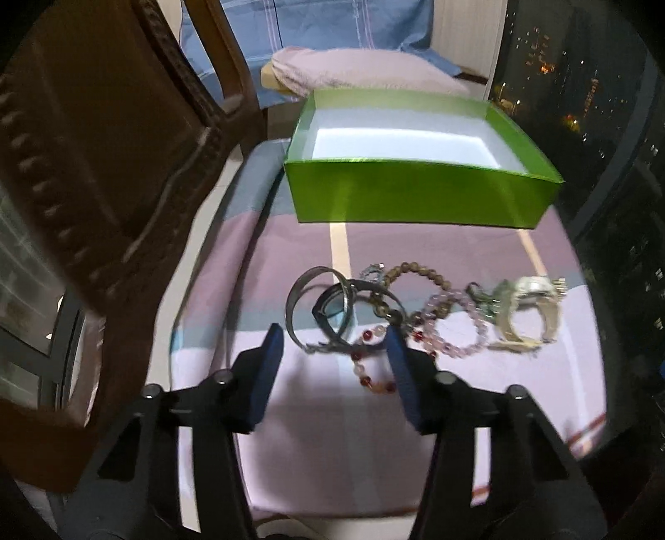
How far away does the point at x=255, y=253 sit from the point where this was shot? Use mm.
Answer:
225 millimeters.
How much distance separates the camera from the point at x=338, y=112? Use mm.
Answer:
330 millimeters.
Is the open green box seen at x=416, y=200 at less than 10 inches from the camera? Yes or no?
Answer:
Yes.
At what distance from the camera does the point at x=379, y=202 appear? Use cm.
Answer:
22.0 centimeters.
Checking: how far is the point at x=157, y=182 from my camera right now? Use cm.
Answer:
13.6 centimeters.
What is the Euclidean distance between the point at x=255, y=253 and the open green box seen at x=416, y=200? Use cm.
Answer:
15.2 centimeters.
